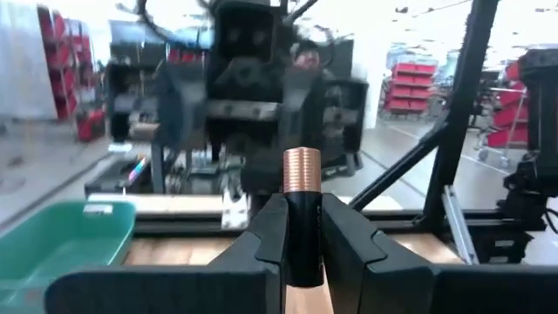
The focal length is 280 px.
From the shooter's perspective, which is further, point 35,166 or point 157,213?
point 35,166

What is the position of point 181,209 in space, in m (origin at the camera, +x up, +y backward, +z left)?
(-0.110, -0.618, 0.217)

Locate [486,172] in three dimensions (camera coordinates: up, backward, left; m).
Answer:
(-0.177, -3.843, -2.830)

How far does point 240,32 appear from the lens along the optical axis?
204mm

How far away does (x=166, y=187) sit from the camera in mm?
1688

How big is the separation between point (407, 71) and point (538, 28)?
1.918m

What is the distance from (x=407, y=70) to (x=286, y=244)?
18.211ft

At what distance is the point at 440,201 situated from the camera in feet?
1.890

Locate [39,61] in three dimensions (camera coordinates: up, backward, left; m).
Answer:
(1.369, -3.909, 3.375)

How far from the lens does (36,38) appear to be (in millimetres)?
3829

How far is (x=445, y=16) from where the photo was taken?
4643 mm

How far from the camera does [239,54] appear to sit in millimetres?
208

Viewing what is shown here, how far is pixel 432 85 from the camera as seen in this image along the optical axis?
497.2cm

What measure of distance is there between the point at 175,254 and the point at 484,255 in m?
0.642

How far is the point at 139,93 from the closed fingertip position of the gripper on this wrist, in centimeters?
14.3

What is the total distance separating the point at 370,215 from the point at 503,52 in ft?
17.731

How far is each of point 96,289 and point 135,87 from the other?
0.182m

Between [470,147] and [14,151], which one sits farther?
[470,147]

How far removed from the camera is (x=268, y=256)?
0.061m

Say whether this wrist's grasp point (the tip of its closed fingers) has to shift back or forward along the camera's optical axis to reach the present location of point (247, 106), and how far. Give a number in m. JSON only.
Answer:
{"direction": "forward", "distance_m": 0.090}

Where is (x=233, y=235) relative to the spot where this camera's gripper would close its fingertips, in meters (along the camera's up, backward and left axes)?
(-0.127, -0.430, 0.101)

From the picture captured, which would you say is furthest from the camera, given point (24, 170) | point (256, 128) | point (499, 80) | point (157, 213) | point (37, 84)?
point (499, 80)

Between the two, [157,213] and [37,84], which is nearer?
[157,213]

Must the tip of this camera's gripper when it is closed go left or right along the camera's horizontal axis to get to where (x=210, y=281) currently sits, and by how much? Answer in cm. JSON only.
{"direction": "left", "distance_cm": 1.9}

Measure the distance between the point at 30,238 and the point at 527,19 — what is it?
241.51 inches

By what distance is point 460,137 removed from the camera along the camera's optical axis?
541mm

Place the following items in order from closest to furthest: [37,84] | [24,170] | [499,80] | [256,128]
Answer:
[256,128]
[24,170]
[37,84]
[499,80]
